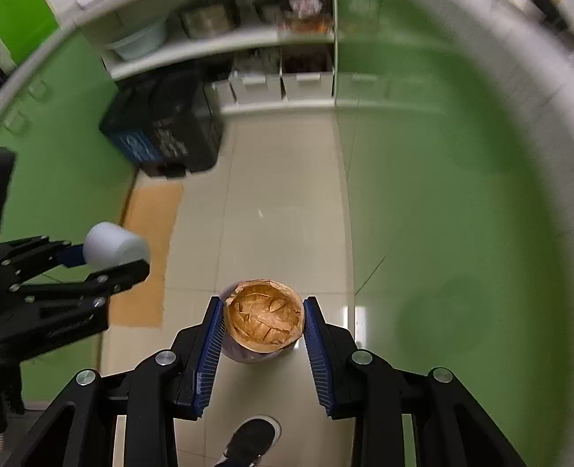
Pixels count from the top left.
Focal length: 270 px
(1) Please tell me the depth of point (213,250) as seen from the camera. Give it in inches.
Solution: 37.5 inches
(2) Is point (267,148) in front of point (30,228), as seen from the camera? True or false?
Solution: False
(3) Verify: point (99,73) has smaller depth from the camera than point (103,275). True or false?
Solution: False
(4) How far is point (158,171) from me, looking through this camera? Give it in inches.
Solution: 43.0 inches
(5) Taking 2 inches as the threshold, is point (477,367) beyond it from the camera? True or false?
Solution: True
